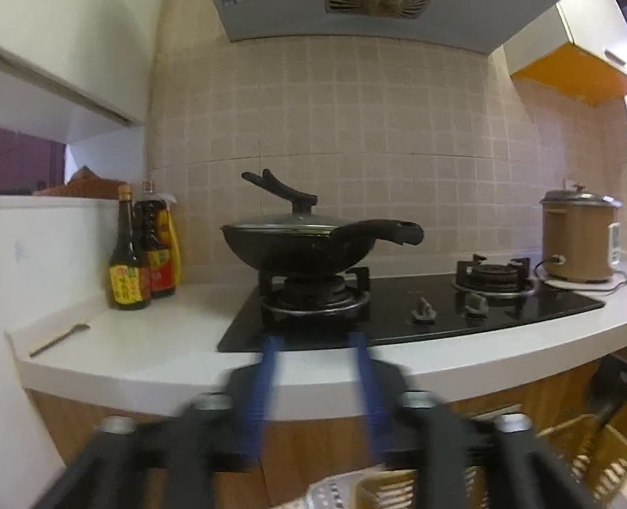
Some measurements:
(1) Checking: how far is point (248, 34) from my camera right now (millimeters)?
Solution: 798 mm
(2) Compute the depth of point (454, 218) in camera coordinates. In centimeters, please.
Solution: 91.6 cm
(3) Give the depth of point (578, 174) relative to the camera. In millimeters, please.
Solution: 909 mm
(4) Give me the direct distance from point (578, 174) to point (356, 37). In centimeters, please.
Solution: 99.0 cm
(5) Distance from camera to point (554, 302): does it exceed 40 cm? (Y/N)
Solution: Y
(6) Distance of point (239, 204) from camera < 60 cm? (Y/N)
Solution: N
